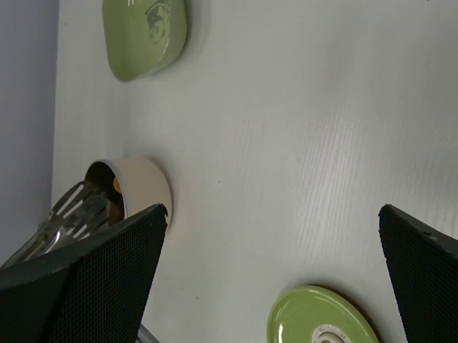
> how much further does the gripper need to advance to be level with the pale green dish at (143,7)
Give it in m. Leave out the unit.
0.360
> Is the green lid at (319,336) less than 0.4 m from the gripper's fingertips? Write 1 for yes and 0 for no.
1
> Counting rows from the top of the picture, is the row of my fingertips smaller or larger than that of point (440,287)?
smaller
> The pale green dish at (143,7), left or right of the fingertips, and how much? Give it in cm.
16.8 to the left
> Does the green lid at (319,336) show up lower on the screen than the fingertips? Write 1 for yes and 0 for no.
1
